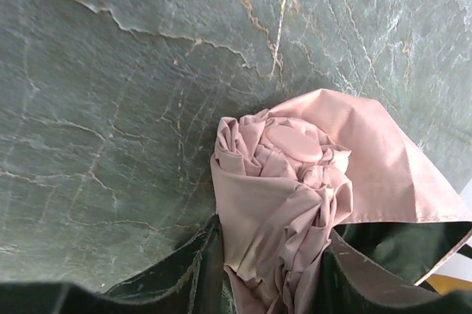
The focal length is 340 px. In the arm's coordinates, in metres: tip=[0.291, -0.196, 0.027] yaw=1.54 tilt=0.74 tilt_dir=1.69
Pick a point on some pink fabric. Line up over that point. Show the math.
Pink fabric: at (339, 165)
Going straight down, the gripper lands at: (230, 193)
Gap right in the picture ≈ 0.024 m
Gap up in the picture ≈ 0.032 m
Picture right, in the arm's axes = (cos(yaw), sin(yaw)) = (cos(1.54), sin(1.54)) = (0.031, 1.000)
Picture up, in the arm's axes = (-sin(yaw), cos(yaw)) = (-1.000, 0.031)
Move = gap right * picture right + gap up * picture up = 0.024 * (0.031, 1.000) + 0.032 * (-1.000, 0.031) = (-0.031, 0.025) m
Goal = tip + move = (0.291, -0.196) + (-0.031, 0.025) = (0.260, -0.171) m
Length of the move = sqrt((-0.031)^2 + 0.025^2) = 0.040 m
Already lined up (within 0.02 m)? 0.040 >= 0.02, so no
